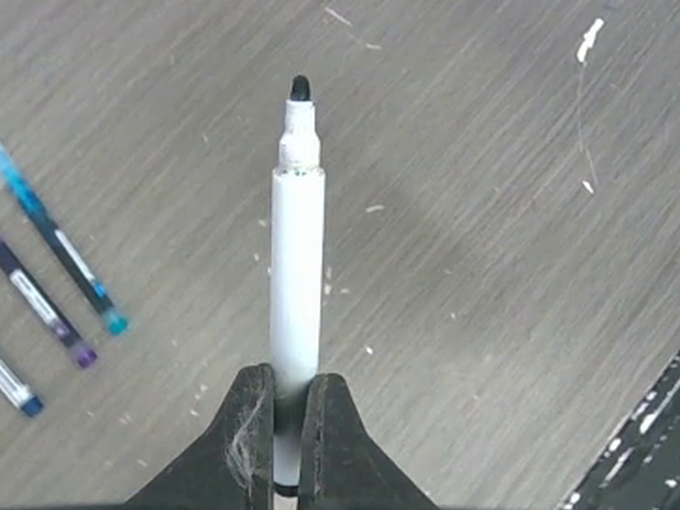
Between the thin white black-tipped pen @ (295, 257) and the spot at pixel (72, 42), the one lying at greater depth is the spot at pixel (72, 42).
From the viewpoint of this photo, the spot at pixel (347, 314) is 38.4 cm away.
The spot at pixel (626, 302) lies at roughly 41.3 cm from the camera.
Going straight from the spot at pixel (347, 314) to the thin white black-tipped pen @ (295, 257) covers 25.8 cm.
